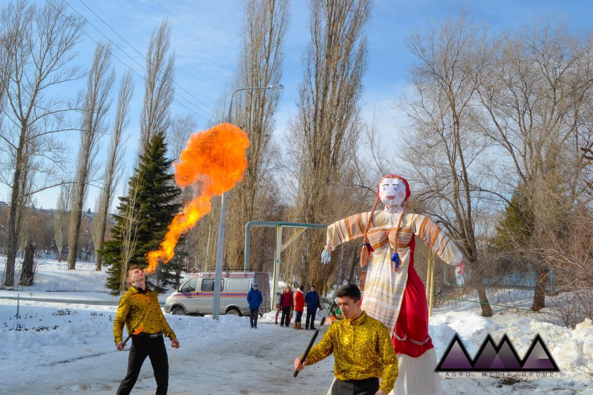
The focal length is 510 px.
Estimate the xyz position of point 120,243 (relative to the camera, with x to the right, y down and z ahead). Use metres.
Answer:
(-10.04, 2.64, 29.00)

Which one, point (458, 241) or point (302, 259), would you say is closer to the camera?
point (458, 241)

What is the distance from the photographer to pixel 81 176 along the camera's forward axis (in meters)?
45.2

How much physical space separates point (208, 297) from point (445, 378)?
48.2 ft

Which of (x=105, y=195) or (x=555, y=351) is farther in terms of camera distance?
(x=105, y=195)

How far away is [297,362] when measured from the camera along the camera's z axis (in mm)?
4125

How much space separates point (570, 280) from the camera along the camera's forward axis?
10.6 m

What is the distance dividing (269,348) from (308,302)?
18.6 feet

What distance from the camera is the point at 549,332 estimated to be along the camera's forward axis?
934cm

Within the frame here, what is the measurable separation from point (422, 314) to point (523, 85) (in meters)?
17.0

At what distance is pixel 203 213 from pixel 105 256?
59.4 feet

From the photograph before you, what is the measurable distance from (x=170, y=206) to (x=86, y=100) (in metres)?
17.7

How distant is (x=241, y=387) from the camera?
7965 mm

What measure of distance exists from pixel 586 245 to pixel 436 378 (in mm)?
6278

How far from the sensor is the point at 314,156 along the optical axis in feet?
91.2

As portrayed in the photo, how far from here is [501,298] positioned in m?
22.0

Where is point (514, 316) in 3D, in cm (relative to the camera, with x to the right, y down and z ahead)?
(827, 451, 1927)

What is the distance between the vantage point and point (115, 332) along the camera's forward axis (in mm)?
5941

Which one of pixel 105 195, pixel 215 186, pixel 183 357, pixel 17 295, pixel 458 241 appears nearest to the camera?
pixel 183 357

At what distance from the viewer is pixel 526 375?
26.7 feet

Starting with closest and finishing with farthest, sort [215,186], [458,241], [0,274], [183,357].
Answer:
1. [183,357]
2. [215,186]
3. [458,241]
4. [0,274]

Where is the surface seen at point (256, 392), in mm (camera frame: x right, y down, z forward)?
(-605, 2975, 7723)
